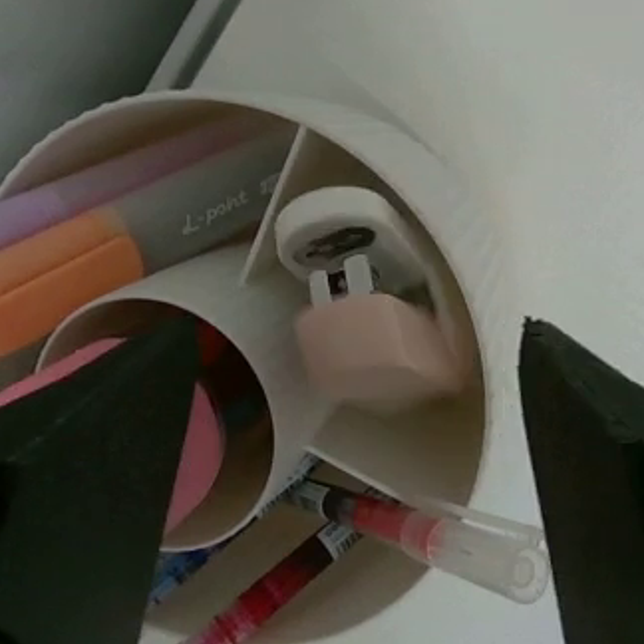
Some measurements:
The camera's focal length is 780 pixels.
The straight-line distance between the gripper tips and the pale pink eraser @ (374, 352) is 0.035 metres.
